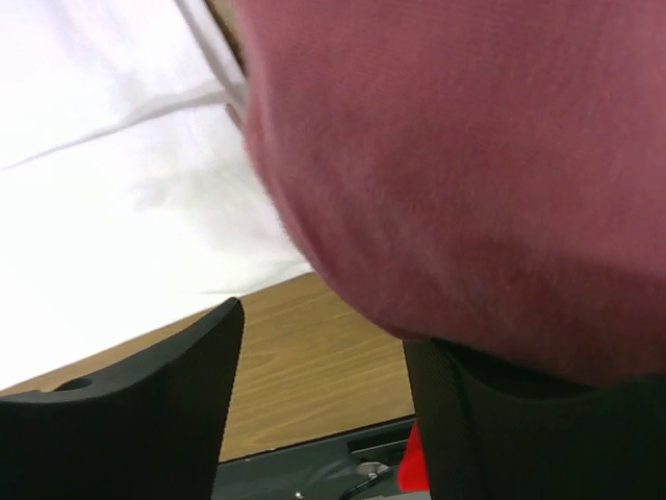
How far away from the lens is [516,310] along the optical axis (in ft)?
0.302

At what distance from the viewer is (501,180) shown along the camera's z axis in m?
0.088

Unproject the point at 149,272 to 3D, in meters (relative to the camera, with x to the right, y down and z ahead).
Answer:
(-0.101, 0.011, 0.221)

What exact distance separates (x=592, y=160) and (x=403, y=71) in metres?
0.044

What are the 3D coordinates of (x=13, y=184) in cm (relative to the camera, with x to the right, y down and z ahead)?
(-15.0, -3.1, 18.7)

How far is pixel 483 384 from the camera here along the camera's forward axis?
71 millimetres

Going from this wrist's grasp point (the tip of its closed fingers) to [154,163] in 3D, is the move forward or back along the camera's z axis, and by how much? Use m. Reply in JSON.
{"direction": "forward", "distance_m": 0.032}

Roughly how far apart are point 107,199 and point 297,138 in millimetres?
138

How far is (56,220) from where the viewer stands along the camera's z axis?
0.200 meters

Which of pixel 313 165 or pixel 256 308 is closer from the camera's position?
pixel 313 165

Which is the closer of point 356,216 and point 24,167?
point 356,216

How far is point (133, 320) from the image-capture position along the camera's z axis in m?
0.246

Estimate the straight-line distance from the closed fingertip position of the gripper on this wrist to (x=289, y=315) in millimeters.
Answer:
100

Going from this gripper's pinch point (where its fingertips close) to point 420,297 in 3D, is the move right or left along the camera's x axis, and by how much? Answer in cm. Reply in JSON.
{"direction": "right", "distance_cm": 2.7}

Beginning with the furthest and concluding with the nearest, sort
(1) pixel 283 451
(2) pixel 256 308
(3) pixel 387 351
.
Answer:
1. (1) pixel 283 451
2. (3) pixel 387 351
3. (2) pixel 256 308

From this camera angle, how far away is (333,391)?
0.297m

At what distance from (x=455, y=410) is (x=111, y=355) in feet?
0.848

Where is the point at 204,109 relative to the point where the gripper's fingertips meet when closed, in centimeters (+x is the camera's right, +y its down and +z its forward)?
(-4.8, -7.8, 1.7)

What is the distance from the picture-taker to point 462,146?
0.292 ft

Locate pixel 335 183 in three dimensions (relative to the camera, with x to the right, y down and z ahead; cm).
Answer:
(0.0, -1.6, 9.8)

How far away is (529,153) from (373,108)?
3.5cm

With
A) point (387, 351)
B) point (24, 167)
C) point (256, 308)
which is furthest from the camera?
point (387, 351)

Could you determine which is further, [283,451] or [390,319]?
[283,451]

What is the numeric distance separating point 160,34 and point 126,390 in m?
0.133

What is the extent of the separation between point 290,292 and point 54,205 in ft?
0.410

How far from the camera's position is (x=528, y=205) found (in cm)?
8.7

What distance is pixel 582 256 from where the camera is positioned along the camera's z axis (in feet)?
0.280
